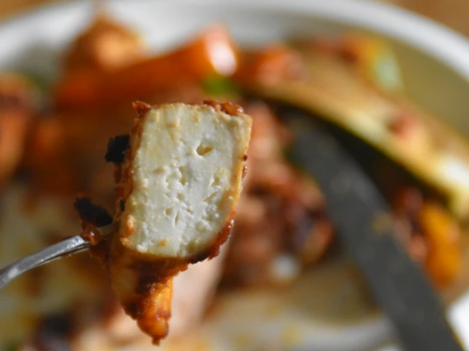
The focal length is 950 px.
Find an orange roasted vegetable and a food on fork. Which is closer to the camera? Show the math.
Orange roasted vegetable: at (151, 74), depth ≈ 26.3 cm
Food on fork: at (173, 199), depth ≈ 15.7 cm
Compare the depths: 15.7 < 26.3
Closer to the camera: food on fork
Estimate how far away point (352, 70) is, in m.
0.270
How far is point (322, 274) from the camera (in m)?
0.249
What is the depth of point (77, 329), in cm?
23.0
